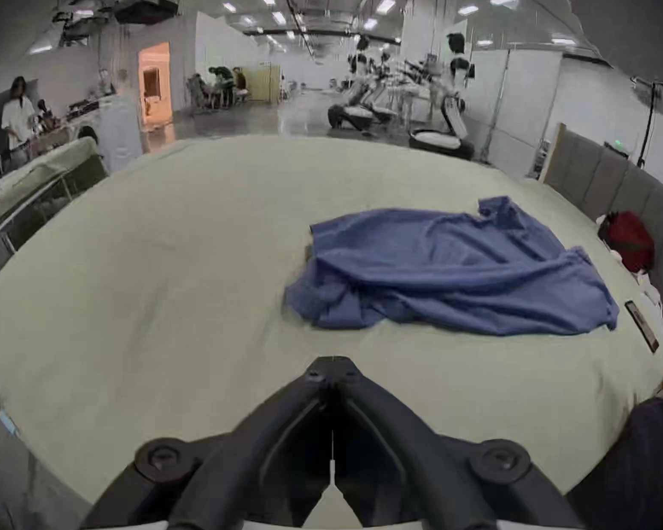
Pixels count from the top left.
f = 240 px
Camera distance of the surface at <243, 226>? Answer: about 374 millimetres
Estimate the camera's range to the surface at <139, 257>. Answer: about 295 millimetres
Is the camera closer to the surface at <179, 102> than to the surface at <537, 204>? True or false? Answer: false
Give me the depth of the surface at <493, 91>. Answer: about 2312 millimetres
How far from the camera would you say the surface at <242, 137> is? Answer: about 873 millimetres
